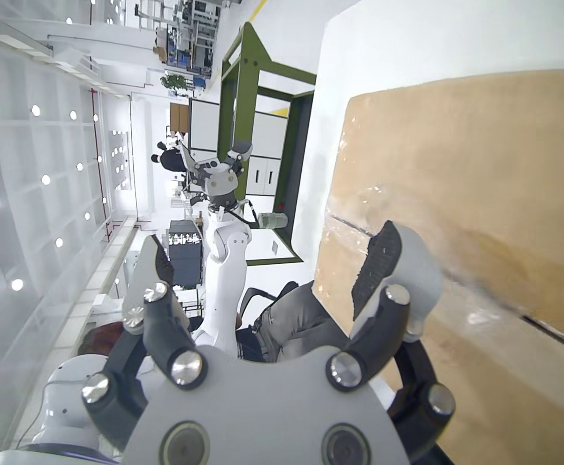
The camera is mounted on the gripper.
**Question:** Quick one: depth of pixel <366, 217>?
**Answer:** 18.9 centimeters.

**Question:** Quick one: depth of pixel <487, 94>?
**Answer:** 10.2 centimeters.

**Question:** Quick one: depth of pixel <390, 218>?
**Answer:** 16.7 centimeters.

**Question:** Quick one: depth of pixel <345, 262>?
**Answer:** 21.9 centimeters.

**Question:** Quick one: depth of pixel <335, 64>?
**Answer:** 42.9 centimeters.

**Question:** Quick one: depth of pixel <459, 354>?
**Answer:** 12.3 centimeters.

